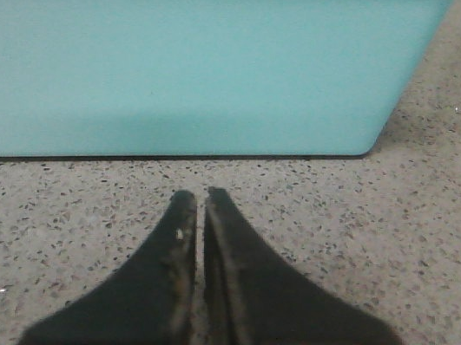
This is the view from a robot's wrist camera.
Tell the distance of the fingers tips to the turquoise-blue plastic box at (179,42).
3.0 inches
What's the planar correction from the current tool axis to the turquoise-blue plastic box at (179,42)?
left: 0.3 inches, then up: 1.7 inches
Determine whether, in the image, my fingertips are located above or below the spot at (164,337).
above
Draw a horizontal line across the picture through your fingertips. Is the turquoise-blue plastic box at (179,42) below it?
no
